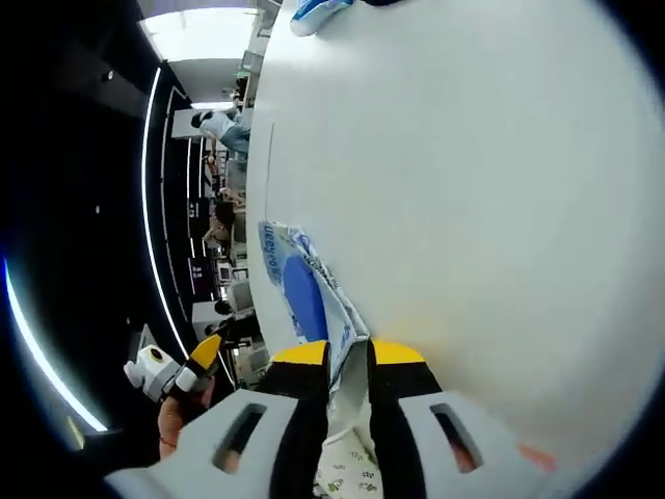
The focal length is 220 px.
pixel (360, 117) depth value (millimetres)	117
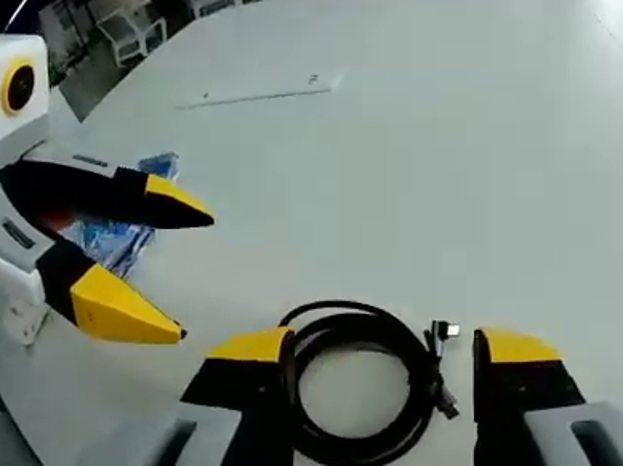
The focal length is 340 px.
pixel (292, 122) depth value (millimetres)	389
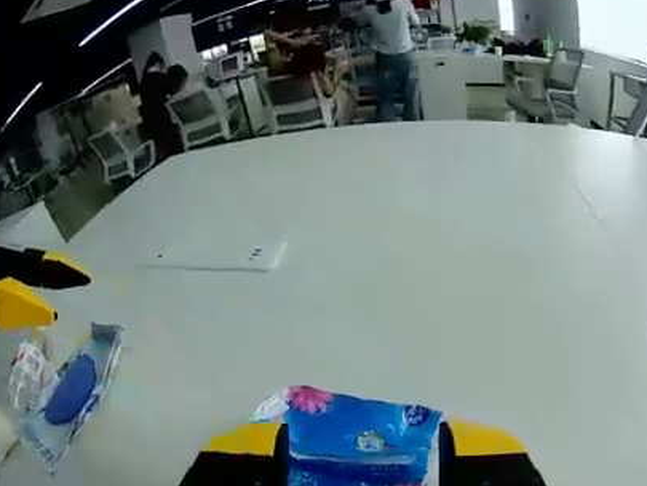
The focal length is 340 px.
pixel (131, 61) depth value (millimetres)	4544
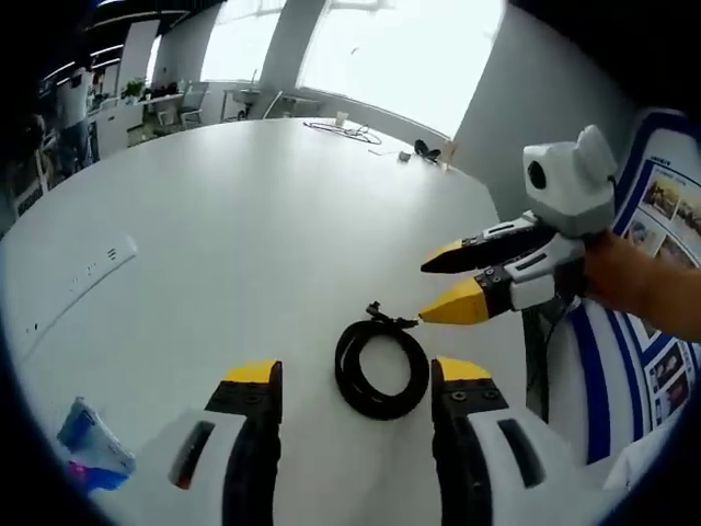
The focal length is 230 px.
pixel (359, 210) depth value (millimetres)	459
